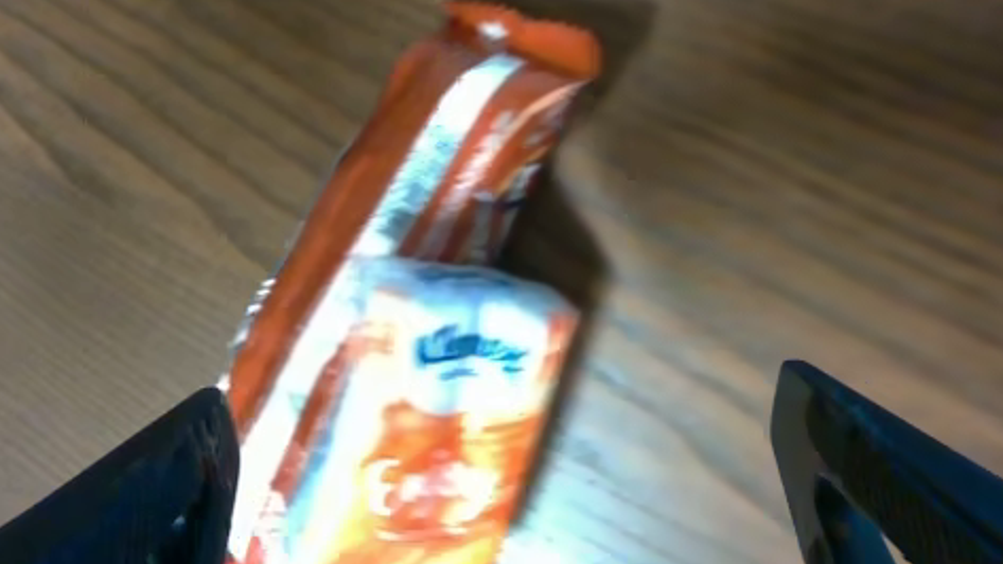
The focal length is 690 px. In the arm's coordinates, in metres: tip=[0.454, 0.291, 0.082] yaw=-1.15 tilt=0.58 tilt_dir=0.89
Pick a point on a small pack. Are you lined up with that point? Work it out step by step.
Small pack: pixel (452, 425)
Where the gripper would land: (566, 363)
Error right in the image ~ -0.021 m
Error up in the image ~ -0.012 m
Image right, in the arm's axes = (cos(yaw), sin(yaw)) = (cos(-1.15), sin(-1.15)) = (0.408, -0.913)
Image up, in the arm's axes = (-sin(yaw), cos(yaw)) = (0.913, 0.408)
Move = error right * image right + error up * image up = -0.021 * (0.408, -0.913) + (-0.012) * (0.913, 0.408) = (-0.020, 0.014) m
Goal = tip + move = (0.454, 0.291) + (-0.020, 0.014) = (0.434, 0.305) m
Distance to move = sqrt((-0.020)**2 + 0.014**2) = 0.024 m
Lined up (within 0.02 m)? 0.024 >= 0.02, so no
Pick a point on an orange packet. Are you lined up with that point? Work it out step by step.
Orange packet: pixel (452, 168)
Where the gripper would land: (566, 363)
Error right in the image ~ -0.026 m
Error up in the image ~ 0.045 m
Image right, in the arm's axes = (cos(yaw), sin(yaw)) = (cos(-1.15), sin(-1.15)) = (0.408, -0.913)
Image up, in the arm's axes = (-sin(yaw), cos(yaw)) = (0.913, 0.408)
Move = error right * image right + error up * image up = -0.026 * (0.408, -0.913) + 0.045 * (0.913, 0.408) = (0.030, 0.042) m
Goal = tip + move = (0.454, 0.291) + (0.030, 0.042) = (0.484, 0.333) m
Distance to move = sqrt(0.030**2 + 0.042**2) = 0.052 m
Lined up (within 0.02 m)? 0.052 >= 0.02, so no
